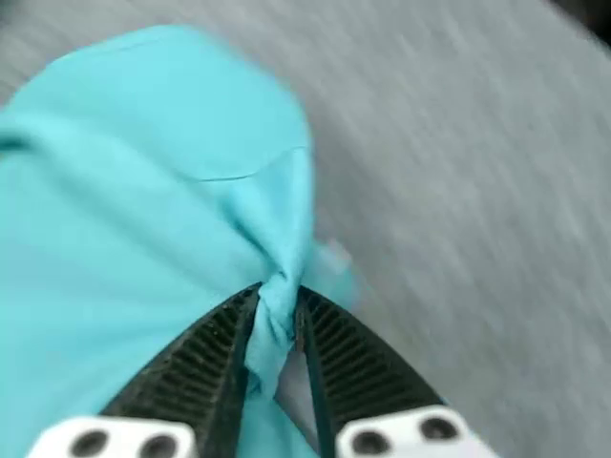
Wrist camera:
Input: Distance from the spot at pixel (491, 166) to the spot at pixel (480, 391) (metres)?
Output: 0.112 meters
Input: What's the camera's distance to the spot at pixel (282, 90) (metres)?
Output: 0.199 meters
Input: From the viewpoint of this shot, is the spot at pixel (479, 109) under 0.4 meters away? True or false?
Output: true
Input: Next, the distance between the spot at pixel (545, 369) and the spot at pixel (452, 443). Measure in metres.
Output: 0.180 meters
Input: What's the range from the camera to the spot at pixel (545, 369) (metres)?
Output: 0.220 meters
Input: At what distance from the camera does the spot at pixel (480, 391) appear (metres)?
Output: 0.213 meters
